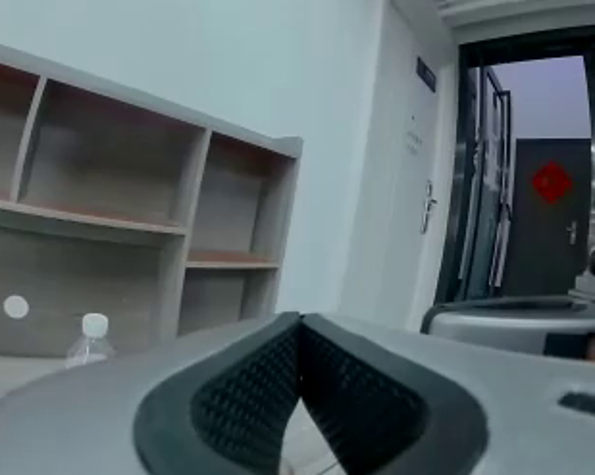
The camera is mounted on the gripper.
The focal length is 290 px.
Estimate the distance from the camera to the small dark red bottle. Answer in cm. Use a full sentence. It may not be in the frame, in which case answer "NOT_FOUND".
NOT_FOUND
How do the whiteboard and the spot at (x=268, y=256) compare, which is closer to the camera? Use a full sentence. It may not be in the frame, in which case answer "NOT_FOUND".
NOT_FOUND
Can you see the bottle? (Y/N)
Y
